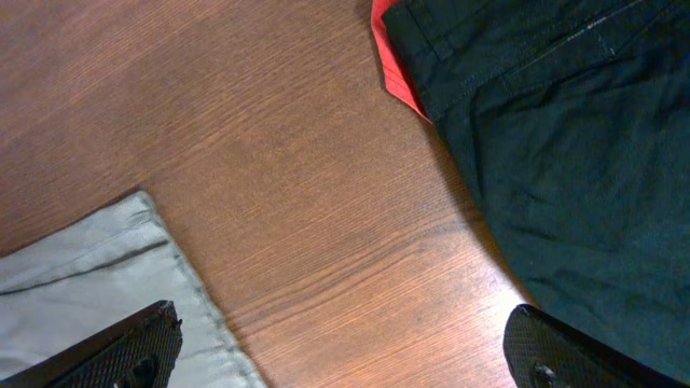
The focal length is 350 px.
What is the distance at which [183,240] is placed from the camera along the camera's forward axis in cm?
32.5

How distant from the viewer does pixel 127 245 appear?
0.33m

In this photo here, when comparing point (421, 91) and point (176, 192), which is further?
point (176, 192)

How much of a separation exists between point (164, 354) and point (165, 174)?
269 mm

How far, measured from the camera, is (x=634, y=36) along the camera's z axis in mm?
244

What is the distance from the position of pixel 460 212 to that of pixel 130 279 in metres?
0.31

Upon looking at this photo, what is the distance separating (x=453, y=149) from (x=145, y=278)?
0.994ft

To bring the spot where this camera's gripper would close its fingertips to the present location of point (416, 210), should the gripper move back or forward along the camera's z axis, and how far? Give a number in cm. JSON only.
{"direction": "forward", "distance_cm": 21.5}

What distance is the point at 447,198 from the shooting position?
1.009ft

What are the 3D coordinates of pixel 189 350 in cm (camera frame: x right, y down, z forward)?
(-14.6, 15.1, 33.2)

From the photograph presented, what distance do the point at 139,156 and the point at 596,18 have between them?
388 mm

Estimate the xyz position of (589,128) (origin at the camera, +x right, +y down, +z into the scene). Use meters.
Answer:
(0.182, -0.047, 0.255)

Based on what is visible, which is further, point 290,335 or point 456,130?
point 290,335

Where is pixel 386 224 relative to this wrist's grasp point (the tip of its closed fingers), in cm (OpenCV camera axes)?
(4.0, -0.6, 21.8)

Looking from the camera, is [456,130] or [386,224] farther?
[386,224]

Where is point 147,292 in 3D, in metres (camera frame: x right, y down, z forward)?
(-0.185, 0.095, 0.330)

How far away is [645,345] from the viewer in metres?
0.28

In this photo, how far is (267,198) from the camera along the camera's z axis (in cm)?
31.7

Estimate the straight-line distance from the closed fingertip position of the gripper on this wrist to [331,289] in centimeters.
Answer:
23.1

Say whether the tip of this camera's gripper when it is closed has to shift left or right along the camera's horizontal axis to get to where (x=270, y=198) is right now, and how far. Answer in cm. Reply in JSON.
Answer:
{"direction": "left", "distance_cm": 6.5}

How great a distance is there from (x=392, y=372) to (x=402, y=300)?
0.228 feet

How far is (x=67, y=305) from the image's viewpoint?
33.6cm

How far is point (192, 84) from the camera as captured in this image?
0.31 m

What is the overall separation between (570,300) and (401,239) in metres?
0.14

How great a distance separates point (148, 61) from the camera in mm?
315
